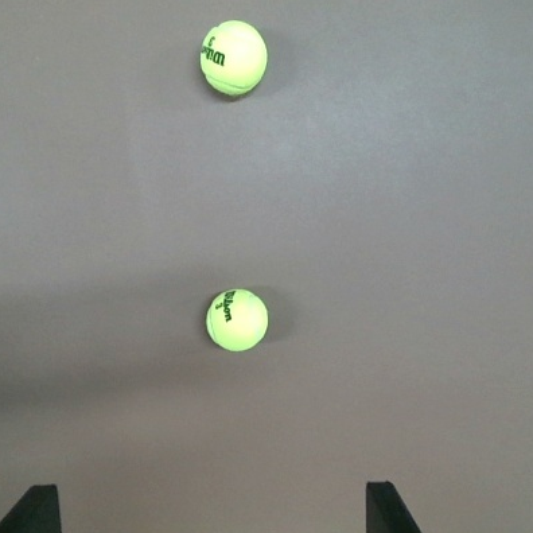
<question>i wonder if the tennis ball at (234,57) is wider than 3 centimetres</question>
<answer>yes</answer>
